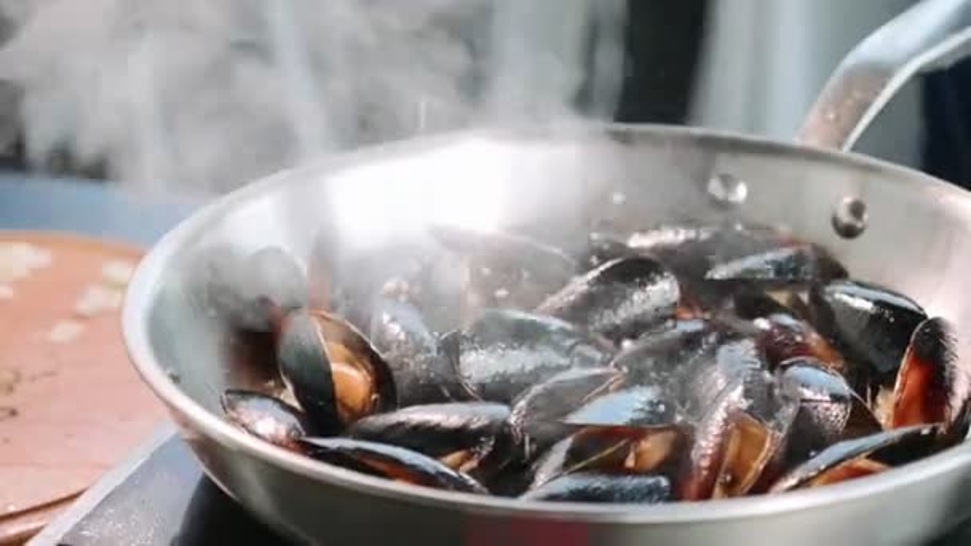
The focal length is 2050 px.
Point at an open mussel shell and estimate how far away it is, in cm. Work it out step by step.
Pixel: (390, 463)
Opposite edges: (301, 441), (484, 487)
Size in pixels = sqrt((484 - 301)^2 + (487 - 441)^2) = 189 px
True size: about 6.0 cm
Depth = focal length * true size / size in pixels = 2050 * 6.0 / 189 = 65.1 cm
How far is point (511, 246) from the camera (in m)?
0.84
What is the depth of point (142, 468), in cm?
74.2
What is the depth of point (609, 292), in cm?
80.0
